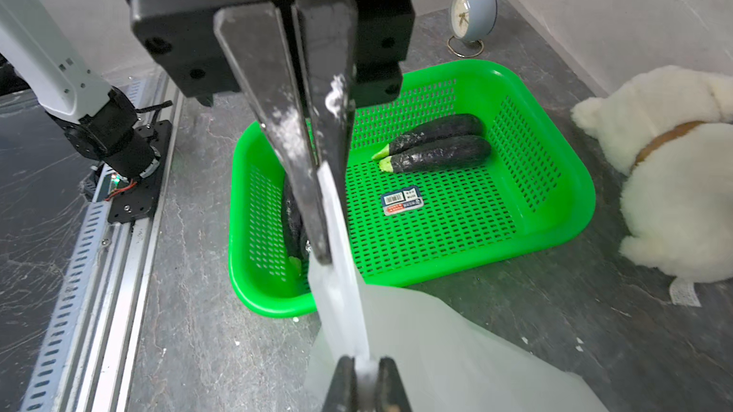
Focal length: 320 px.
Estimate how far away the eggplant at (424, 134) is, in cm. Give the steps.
Actual size ≈ 13.2 cm
Opposite edges: (387, 143), (480, 121)
Apparent size = √((480 - 387)² + (143 - 121)²) = 96 px
Depth = focal length · actual size / apparent size = 320 · 13.2 / 96 = 44.0 cm
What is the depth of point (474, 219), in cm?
40.6
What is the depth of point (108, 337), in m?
0.393
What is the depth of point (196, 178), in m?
0.513
